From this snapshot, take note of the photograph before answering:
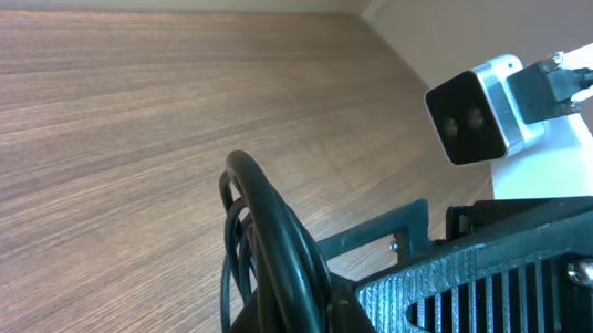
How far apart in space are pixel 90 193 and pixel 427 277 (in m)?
0.32

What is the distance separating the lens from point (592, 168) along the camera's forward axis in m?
0.14

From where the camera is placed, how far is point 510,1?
71.5 cm

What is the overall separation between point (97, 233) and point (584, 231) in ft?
1.08

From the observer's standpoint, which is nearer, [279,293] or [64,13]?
[279,293]

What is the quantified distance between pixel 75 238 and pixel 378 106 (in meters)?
0.54

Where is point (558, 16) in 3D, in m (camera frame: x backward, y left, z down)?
(-0.672, -0.503, -0.290)

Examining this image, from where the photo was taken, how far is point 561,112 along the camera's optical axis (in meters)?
0.14

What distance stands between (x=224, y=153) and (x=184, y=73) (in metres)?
0.13

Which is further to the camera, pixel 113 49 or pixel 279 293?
pixel 113 49

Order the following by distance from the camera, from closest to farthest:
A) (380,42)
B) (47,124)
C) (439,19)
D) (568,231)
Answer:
(568,231)
(47,124)
(439,19)
(380,42)

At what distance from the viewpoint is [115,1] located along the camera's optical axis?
0.48 m

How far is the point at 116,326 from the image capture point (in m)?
0.27

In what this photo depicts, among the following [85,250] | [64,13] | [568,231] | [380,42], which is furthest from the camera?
[380,42]

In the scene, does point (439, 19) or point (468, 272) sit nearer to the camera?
point (468, 272)

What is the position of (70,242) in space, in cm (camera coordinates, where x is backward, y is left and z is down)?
(-29.3, 18.4, 6.2)

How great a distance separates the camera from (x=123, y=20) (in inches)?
18.89

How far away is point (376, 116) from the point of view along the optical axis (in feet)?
2.15

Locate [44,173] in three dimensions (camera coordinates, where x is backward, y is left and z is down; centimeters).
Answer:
(-31.6, 21.9, 0.6)

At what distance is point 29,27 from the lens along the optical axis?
401 millimetres

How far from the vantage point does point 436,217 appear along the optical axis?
0.56 metres

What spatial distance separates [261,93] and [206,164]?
0.559ft

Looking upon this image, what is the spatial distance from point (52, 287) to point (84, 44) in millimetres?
286
